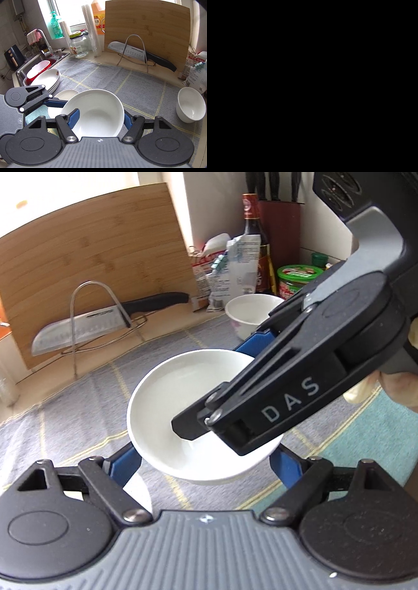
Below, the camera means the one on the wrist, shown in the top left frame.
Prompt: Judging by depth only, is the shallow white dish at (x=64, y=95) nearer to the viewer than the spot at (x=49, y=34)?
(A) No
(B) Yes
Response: B

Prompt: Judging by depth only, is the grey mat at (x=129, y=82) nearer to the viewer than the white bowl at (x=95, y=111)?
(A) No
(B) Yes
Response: A

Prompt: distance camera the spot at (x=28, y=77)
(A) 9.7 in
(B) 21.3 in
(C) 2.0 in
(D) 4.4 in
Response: B

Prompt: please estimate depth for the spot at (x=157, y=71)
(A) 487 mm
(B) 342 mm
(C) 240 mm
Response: B

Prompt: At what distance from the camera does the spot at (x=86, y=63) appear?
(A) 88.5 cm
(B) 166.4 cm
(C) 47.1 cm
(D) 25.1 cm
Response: C

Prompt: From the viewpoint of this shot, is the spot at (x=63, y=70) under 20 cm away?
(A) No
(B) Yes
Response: A

